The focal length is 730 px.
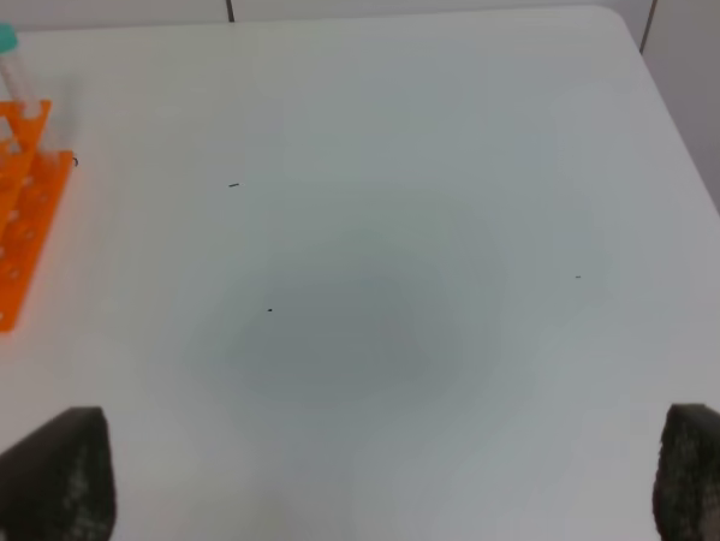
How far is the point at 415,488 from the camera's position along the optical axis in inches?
13.71

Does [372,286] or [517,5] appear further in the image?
[517,5]

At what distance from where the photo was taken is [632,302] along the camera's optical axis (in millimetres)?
421

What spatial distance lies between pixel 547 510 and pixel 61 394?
251 millimetres

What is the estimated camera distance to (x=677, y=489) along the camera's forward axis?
0.368ft

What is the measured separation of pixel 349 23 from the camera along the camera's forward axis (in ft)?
2.033

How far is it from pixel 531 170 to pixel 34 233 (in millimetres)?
322

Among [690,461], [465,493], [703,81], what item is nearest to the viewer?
[690,461]

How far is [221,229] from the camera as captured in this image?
0.464m

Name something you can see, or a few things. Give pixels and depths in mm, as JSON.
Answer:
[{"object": "rack", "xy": [7, 221], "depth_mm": 442}]

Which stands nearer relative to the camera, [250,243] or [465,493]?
[465,493]

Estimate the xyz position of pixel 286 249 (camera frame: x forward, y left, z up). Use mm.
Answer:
(452, 45, 13)

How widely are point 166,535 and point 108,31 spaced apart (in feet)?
1.445

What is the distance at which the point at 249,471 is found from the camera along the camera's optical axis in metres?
0.356

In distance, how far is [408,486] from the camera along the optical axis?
349 mm

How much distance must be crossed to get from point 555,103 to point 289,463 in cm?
33.7

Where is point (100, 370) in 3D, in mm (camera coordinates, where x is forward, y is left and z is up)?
(396, 139, -54)

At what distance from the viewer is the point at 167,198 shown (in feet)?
1.584
